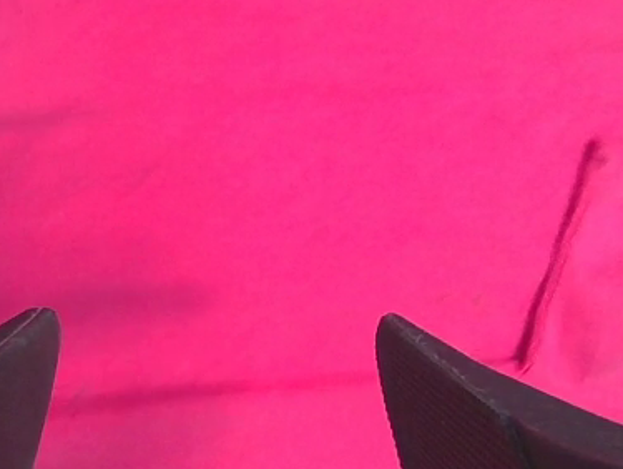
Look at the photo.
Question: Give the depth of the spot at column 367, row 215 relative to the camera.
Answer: 23.2cm.

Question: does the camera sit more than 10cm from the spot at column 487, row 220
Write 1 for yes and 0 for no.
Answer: 1

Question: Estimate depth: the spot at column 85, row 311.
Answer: 18.9cm.

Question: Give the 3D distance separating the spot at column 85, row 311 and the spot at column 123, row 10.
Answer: 8.8cm.

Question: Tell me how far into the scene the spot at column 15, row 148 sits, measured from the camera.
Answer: 17.1cm.

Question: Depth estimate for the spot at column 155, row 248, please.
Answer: 19.6cm.

